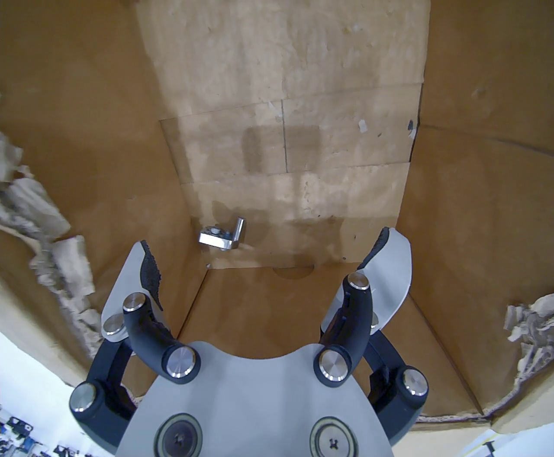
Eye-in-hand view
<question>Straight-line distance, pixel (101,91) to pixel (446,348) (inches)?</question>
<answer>Roughly 11.5 in.</answer>
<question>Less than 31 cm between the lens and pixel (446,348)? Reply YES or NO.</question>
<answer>YES</answer>
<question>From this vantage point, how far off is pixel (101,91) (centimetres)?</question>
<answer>Estimated at 12.1 cm.</answer>
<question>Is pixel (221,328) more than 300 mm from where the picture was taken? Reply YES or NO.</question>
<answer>NO</answer>
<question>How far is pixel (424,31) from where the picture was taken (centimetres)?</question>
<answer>That's 13.4 cm.</answer>
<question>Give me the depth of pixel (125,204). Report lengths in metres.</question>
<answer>Close to 0.136 m.</answer>
